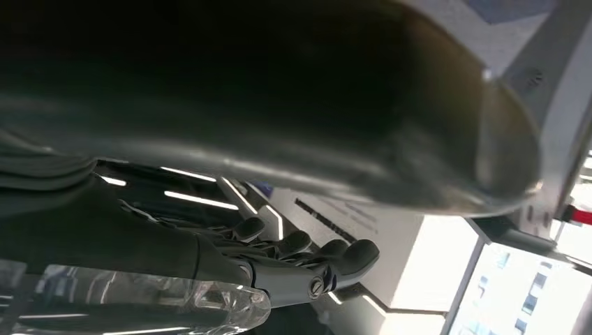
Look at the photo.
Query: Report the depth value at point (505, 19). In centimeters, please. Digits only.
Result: 146
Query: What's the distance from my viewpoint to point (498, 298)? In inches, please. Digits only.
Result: 116
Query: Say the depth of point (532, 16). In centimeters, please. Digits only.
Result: 142
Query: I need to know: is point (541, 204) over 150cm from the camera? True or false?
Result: False.
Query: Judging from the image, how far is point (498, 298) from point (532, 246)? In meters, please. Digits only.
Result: 2.62
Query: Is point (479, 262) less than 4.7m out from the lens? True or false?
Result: True.
